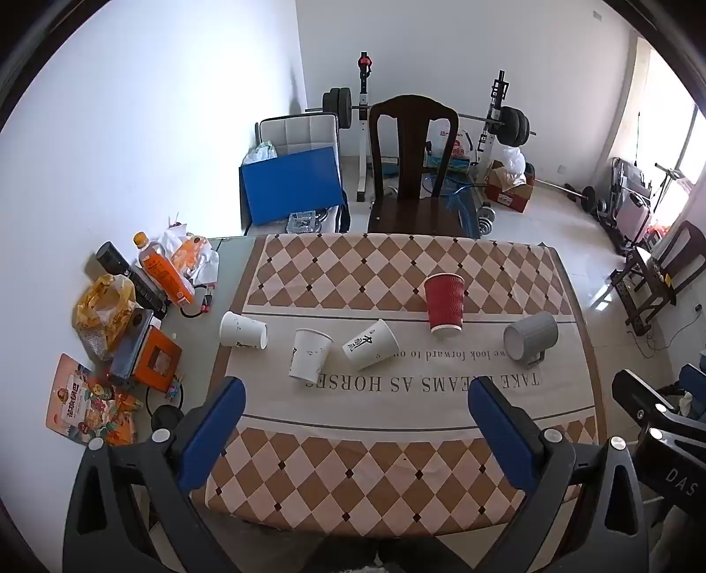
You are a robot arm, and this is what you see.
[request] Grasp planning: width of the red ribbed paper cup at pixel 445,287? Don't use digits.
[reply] Seven centimetres
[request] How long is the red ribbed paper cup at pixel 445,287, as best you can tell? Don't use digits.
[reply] Twelve centimetres
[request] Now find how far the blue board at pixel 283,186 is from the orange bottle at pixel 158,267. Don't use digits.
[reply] Eighty centimetres
